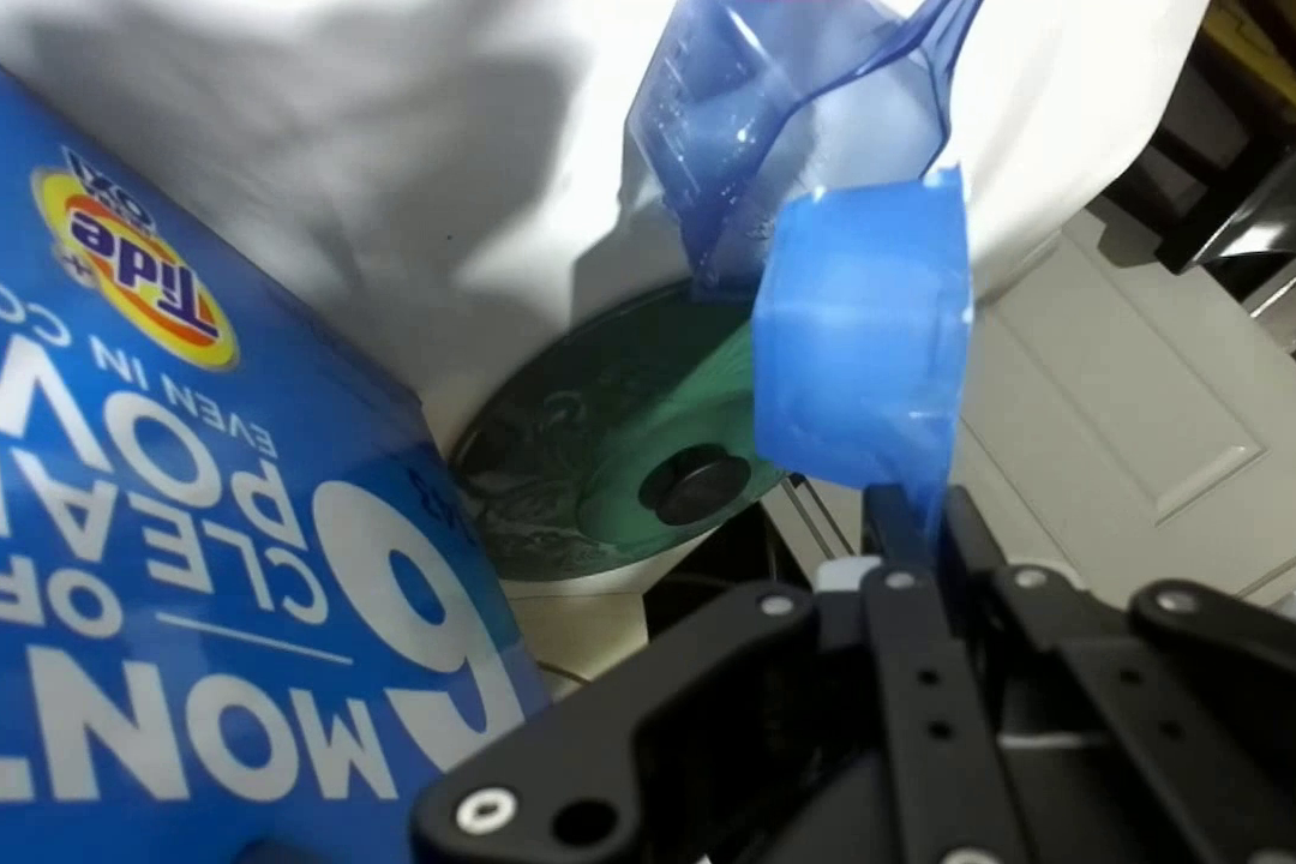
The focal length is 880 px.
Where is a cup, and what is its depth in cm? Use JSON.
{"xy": [804, 108], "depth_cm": 22.4}
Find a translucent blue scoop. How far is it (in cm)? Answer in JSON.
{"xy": [863, 336], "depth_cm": 15.9}
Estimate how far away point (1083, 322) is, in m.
1.488
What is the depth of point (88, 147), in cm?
19.6
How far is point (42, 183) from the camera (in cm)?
16.8
